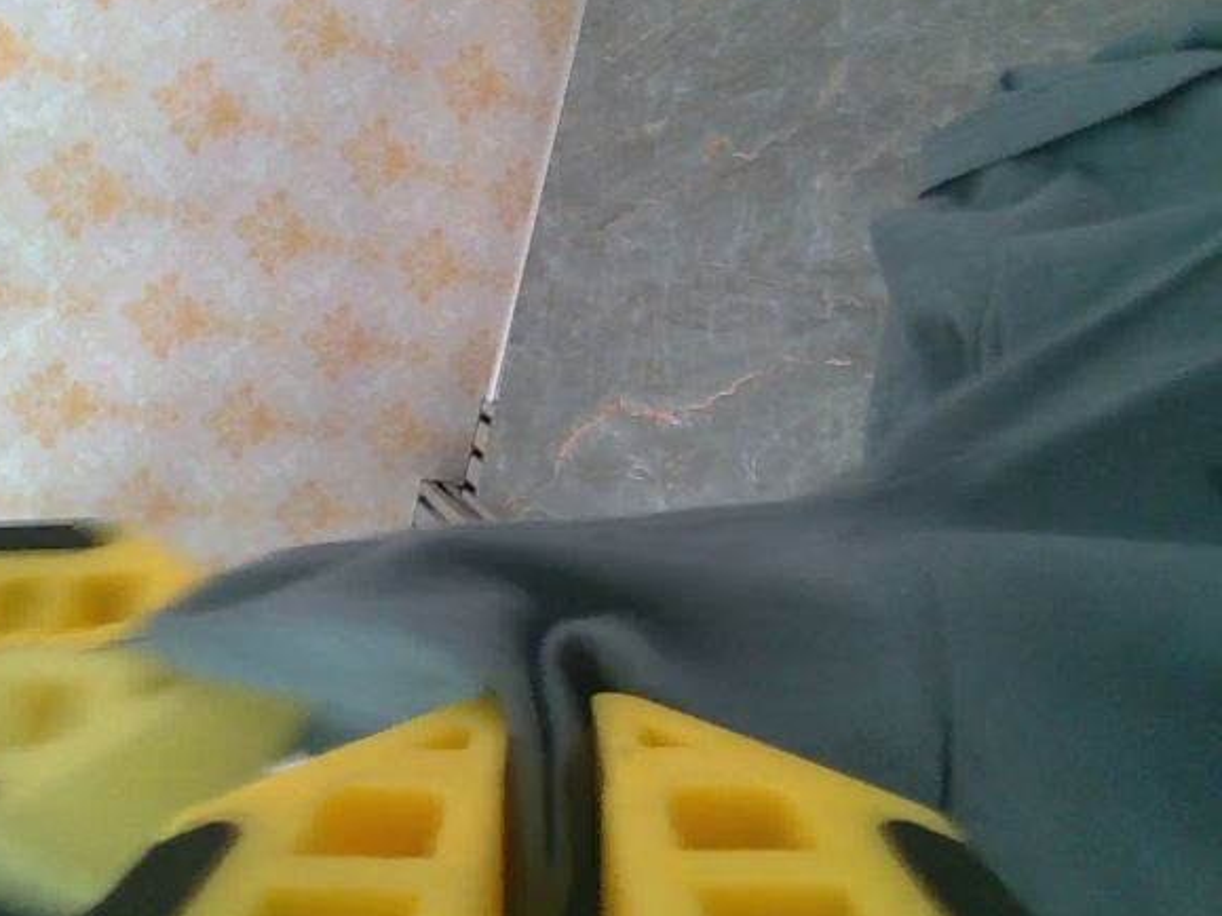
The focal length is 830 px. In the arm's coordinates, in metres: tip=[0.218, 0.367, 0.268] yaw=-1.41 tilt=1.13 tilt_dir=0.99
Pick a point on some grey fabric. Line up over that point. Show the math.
Grey fabric: pixel (1018, 659)
Spot straight below the gripper: (1205, 663)
Offset right in the picture ≈ -0.030 m
Offset up in the picture ≈ 0.000 m
Picture right, in the arm's axes = (cos(yaw), sin(yaw)) = (cos(-1.41), sin(-1.41)) = (0.160, -0.987)
Picture up, in the arm's axes = (-sin(yaw), cos(yaw)) = (0.987, 0.160)
Move = offset right * picture right + offset up * picture up = -0.030 * (0.160, -0.987) + 0.000 * (0.987, 0.160) = (-0.005, 0.030) m
Target = tip + move = (0.218, 0.367) + (-0.005, 0.030) = (0.213, 0.397) m
Length of the move = sqrt((-0.005)^2 + 0.030^2) = 0.030 m
Lined up already (within 0.02 m)? 0.030 >= 0.02, so no
